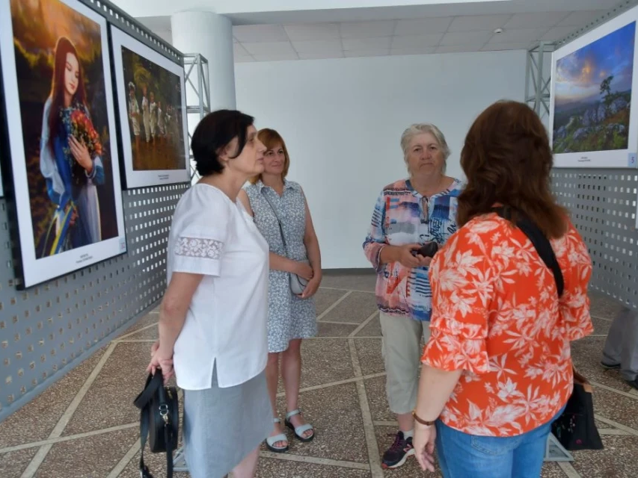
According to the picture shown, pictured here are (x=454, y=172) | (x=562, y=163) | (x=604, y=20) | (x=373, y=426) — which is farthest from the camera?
(x=454, y=172)

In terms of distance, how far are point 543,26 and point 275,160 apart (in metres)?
4.99

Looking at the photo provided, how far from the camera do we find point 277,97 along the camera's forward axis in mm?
7129

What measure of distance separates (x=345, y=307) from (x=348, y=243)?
6.61 feet

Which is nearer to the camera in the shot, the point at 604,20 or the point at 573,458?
the point at 604,20

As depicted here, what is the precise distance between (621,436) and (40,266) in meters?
2.99

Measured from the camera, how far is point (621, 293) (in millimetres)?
1846

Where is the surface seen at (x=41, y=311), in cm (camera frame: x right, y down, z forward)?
(-76, 20, 130)

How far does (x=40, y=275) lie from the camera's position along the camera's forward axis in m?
1.26

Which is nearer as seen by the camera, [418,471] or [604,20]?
[604,20]

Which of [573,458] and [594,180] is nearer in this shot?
[594,180]

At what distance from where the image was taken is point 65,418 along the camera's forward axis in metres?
3.09

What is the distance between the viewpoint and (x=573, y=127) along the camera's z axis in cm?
222

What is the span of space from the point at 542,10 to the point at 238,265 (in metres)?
5.04

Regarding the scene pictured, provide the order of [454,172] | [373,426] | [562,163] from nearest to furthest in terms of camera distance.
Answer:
[562,163] → [373,426] → [454,172]

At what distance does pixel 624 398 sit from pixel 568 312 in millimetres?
2404

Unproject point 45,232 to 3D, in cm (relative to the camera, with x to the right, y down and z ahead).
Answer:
(-74, -2, 128)

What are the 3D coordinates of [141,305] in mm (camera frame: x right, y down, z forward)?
(-707, 264, 1892)

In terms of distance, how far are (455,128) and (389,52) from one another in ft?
4.94

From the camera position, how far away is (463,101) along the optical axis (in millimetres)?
7001

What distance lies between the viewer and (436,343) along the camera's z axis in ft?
3.54

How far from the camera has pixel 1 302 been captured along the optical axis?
1163mm

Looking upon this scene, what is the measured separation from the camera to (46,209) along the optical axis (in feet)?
4.24
